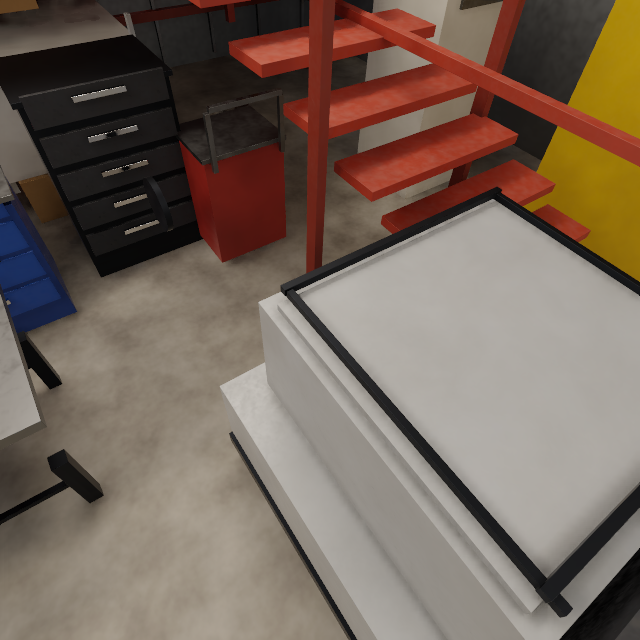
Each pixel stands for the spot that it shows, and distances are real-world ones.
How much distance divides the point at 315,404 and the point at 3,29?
3536mm

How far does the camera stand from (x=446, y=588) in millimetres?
1178

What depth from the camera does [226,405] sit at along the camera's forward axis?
6.483 ft

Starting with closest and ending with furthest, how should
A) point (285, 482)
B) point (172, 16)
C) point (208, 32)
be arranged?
point (285, 482)
point (172, 16)
point (208, 32)

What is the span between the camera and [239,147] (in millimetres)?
2659

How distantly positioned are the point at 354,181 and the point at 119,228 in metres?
1.806

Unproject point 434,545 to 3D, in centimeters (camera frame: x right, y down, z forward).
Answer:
(29.3, 57.6, 112.0)

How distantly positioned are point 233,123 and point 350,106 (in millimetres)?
1196

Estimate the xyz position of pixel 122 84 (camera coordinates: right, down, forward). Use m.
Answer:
(-1.076, -1.283, 2.388)

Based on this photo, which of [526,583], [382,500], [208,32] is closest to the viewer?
[526,583]

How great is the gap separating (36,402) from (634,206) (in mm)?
3573

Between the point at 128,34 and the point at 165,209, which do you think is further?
the point at 128,34

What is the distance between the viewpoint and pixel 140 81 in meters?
2.429

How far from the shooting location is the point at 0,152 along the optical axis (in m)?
3.048

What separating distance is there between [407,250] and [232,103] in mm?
1391

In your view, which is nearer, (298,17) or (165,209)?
(165,209)

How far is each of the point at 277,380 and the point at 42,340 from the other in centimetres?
189.1

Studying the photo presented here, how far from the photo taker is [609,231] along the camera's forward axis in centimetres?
314.3

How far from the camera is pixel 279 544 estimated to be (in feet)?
6.796

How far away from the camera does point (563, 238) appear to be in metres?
1.682

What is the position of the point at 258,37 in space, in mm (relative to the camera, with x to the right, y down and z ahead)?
(-266, -1223, 1897)

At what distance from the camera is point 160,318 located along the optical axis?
2.915m

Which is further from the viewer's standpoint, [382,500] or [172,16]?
[172,16]
